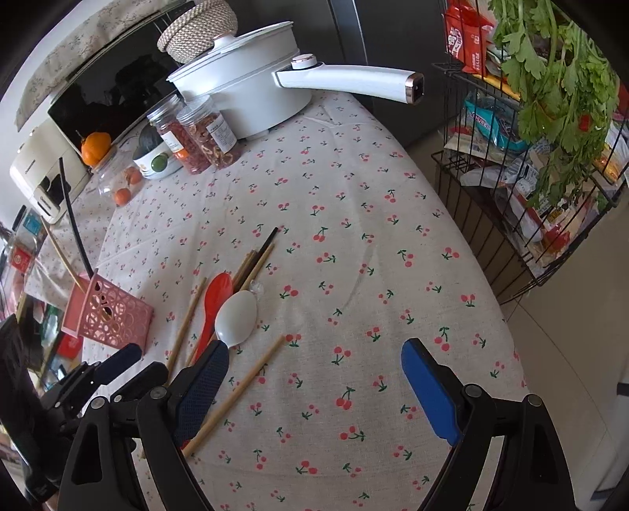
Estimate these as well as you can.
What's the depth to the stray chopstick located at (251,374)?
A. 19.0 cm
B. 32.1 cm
A

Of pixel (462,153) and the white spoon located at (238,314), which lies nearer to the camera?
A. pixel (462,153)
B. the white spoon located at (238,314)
B

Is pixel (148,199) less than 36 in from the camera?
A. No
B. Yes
B

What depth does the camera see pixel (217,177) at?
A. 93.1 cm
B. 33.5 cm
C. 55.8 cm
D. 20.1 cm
B

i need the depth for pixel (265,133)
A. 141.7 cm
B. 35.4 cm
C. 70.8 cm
B

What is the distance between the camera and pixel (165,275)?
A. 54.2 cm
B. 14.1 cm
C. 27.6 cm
C

